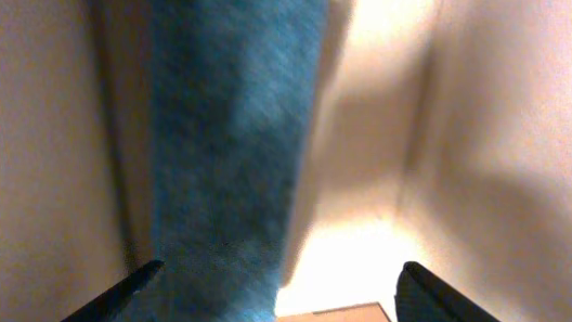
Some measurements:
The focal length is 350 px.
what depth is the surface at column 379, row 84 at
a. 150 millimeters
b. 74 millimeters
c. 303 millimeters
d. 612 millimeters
a.
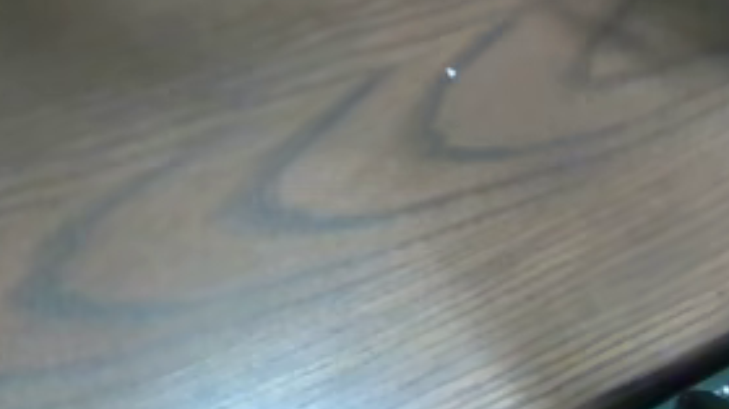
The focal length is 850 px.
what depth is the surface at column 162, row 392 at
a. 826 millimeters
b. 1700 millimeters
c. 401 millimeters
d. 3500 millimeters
c.
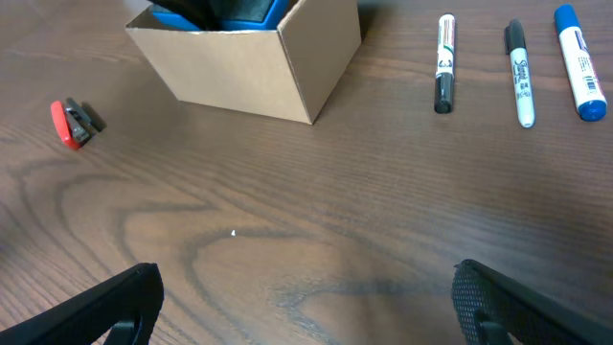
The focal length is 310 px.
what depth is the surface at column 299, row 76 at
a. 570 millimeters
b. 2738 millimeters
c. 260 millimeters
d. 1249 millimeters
c.
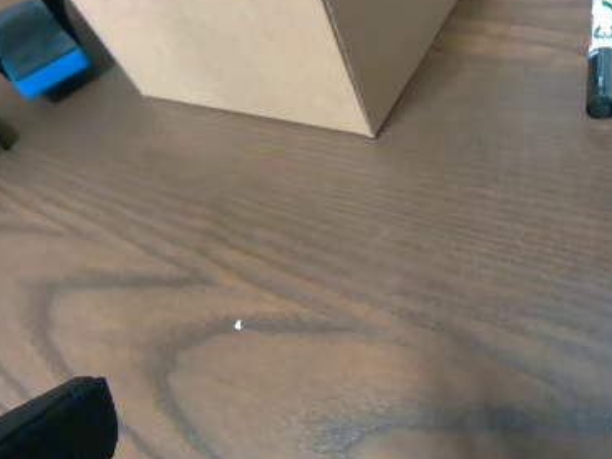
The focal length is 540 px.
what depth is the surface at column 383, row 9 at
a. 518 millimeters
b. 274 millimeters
b.
